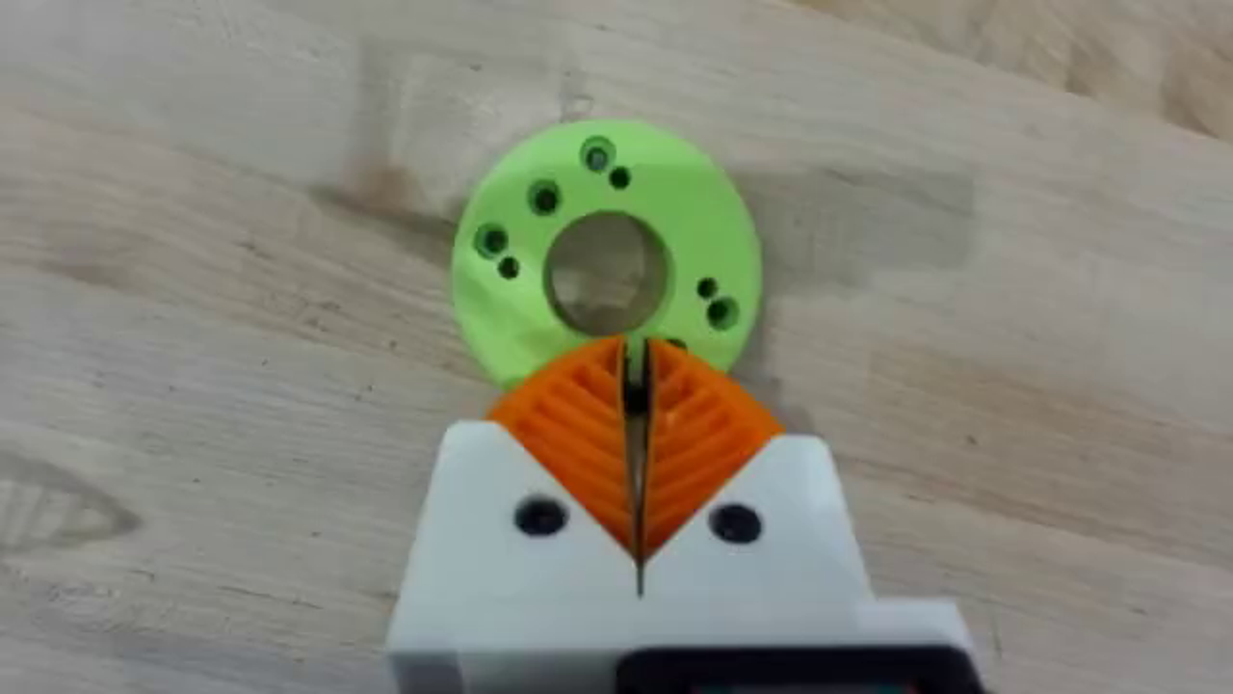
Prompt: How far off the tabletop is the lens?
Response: It's 21.9 centimetres up.

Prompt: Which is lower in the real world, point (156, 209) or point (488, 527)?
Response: Point (156, 209) is lower.

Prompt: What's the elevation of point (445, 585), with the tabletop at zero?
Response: It's 12.6 centimetres up.

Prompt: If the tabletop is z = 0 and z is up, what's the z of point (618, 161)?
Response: It's 2.1 centimetres up.

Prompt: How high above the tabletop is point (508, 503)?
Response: Its height is 10.8 centimetres.

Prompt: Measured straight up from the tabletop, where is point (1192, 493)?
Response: It's 0.0 centimetres up.

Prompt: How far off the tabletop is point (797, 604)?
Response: It's 13.5 centimetres up.

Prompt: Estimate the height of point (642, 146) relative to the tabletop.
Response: Its height is 2.0 centimetres.

